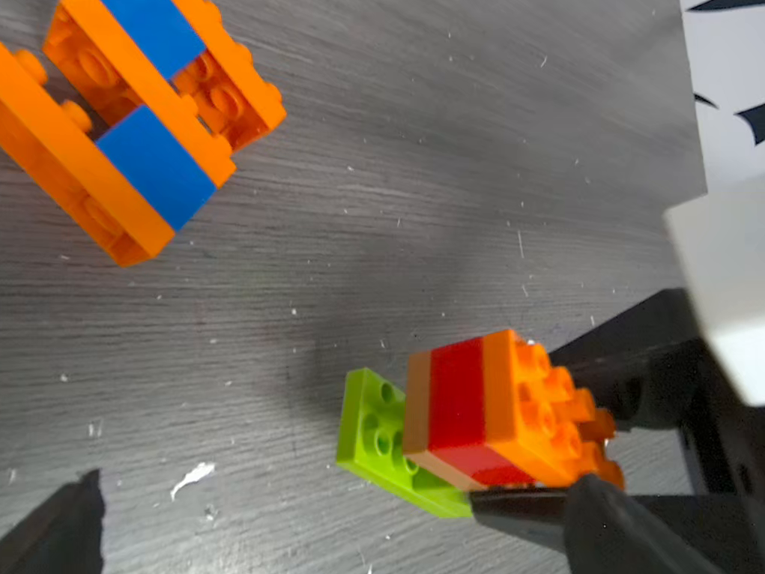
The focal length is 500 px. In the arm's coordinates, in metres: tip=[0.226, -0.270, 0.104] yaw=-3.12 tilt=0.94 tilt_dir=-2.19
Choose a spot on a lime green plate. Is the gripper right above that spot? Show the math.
Lime green plate: at (372, 427)
Going straight down, the gripper lands at: (149, 450)
Gap right in the picture ≈ 0.055 m
Gap up in the picture ≈ 0.007 m
Picture right, in the arm's axes = (cos(yaw), sin(yaw)) = (cos(-3.12), sin(-3.12)) = (-1.000, -0.022)
Picture up, in the arm's axes = (-sin(yaw), cos(yaw)) = (0.022, -1.000)
Move = gap right × picture right + gap up × picture up = 0.055 × (-1.000, -0.022) + 0.007 × (0.022, -1.000) = (-0.055, -0.008) m
Target = tip + move = (0.226, -0.270) + (-0.055, -0.008) = (0.171, -0.278) m
Length of the move = √((-0.055)² + (-0.008)²) = 0.056 m
Lined up (within 0.02 m)? 0.056 ≥ 0.02, so no
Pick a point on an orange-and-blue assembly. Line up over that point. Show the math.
Orange-and-blue assembly: at (125, 108)
Going straight down, the gripper lands at: (149, 450)
Gap right in the picture ≈ -0.023 m
Gap up in the picture ≈ 0.098 m
Picture right, in the arm's axes = (cos(yaw), sin(yaw)) = (cos(-3.12), sin(-3.12)) = (-1.000, -0.022)
Picture up, in the arm's axes = (-sin(yaw), cos(yaw)) = (0.022, -1.000)
Move = gap right × picture right + gap up × picture up = -0.023 × (-1.000, -0.022) + 0.098 × (0.022, -1.000) = (0.025, -0.097) m
Target = tip + move = (0.226, -0.270) + (0.025, -0.097) = (0.251, -0.367) m
Length of the move = √(0.025² + (-0.097)²) = 0.100 m
Lined up already (within 0.02 m)? 0.100 ≥ 0.02, so no
